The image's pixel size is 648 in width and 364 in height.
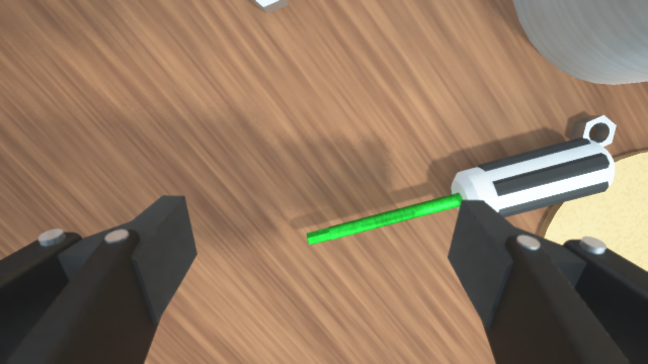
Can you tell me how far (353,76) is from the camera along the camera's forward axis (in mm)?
133

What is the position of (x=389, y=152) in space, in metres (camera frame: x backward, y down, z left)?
(-0.140, -0.013, -0.029)

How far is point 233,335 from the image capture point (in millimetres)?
157

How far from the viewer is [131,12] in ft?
0.418

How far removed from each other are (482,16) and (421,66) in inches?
1.21

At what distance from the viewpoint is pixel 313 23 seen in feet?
0.423

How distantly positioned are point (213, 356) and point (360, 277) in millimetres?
86

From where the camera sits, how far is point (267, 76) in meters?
0.133

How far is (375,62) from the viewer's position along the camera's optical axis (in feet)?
0.434

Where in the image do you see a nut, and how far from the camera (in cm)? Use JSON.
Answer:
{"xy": [600, 129], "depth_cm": 13.6}

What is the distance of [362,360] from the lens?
16.1 centimetres

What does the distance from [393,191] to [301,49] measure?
74 mm

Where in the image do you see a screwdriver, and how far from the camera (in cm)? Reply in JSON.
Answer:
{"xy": [506, 186], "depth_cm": 11.9}

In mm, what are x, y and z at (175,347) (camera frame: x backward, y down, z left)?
(-158, 83, 75)

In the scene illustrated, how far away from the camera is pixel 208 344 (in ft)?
0.518

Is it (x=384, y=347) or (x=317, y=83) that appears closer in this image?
(x=317, y=83)

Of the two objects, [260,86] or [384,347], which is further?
[384,347]

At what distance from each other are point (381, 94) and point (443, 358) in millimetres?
136
